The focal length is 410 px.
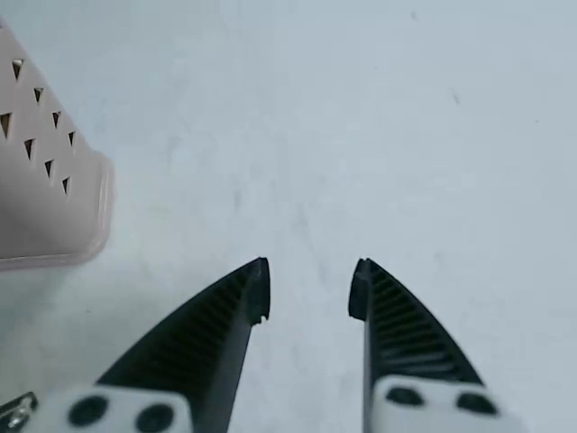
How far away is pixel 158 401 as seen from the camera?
75mm

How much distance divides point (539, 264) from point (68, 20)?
1.185 feet

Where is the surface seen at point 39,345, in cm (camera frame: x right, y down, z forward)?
(-13.5, 6.7, 21.2)

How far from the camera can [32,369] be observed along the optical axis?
0.208 meters

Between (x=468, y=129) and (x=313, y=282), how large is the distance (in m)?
0.147

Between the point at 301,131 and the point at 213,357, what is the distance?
0.649 ft

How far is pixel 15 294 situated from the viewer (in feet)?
0.729

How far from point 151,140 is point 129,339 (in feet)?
0.403

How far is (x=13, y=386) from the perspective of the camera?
0.204 meters

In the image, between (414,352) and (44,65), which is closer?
(414,352)

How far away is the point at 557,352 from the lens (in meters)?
0.217

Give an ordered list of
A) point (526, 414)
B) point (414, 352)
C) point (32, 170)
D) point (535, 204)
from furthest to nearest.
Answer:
point (535, 204), point (526, 414), point (32, 170), point (414, 352)

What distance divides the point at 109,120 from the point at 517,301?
271mm

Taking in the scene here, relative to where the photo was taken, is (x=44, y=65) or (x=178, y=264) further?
(x=44, y=65)

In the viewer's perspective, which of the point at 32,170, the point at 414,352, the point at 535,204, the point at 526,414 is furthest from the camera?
the point at 535,204

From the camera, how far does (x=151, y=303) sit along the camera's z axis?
0.222m

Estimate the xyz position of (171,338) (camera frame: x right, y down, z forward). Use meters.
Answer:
(-0.029, 0.028, 0.095)

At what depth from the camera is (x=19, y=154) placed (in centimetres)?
15.9

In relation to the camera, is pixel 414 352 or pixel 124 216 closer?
pixel 414 352

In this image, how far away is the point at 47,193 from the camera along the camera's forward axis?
7.29 inches

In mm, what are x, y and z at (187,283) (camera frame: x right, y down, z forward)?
(-61, 37, 226)

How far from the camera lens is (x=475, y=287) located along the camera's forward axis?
0.751ft

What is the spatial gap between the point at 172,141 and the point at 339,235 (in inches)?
4.83
